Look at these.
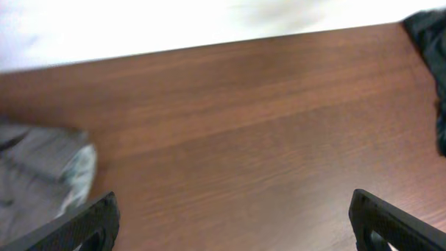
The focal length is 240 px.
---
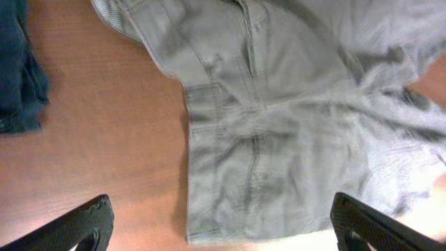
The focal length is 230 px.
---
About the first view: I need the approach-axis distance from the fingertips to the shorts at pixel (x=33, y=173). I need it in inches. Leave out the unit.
4.6
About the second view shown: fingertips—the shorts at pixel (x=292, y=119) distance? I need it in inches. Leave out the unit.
11.1
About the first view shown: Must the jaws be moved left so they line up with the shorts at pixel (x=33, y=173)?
yes
